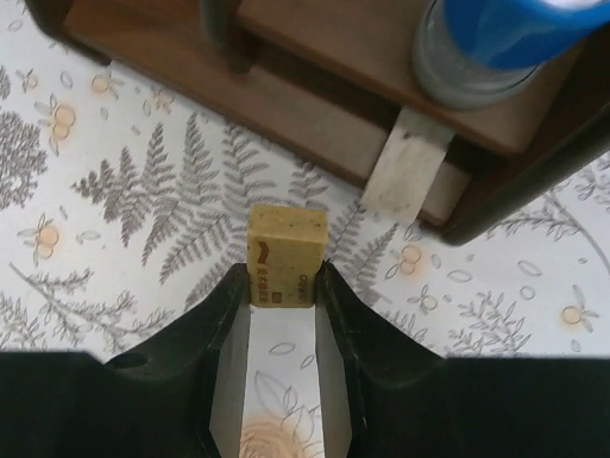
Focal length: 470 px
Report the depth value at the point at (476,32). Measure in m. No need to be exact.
0.09 m.
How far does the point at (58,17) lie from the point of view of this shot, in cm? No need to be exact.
17 cm.
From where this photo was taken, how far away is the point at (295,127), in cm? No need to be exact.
18 cm.
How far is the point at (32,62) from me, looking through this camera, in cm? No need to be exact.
22 cm.
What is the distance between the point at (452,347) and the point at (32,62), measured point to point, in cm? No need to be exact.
25 cm.
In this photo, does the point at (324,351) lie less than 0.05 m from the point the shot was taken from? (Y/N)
N.
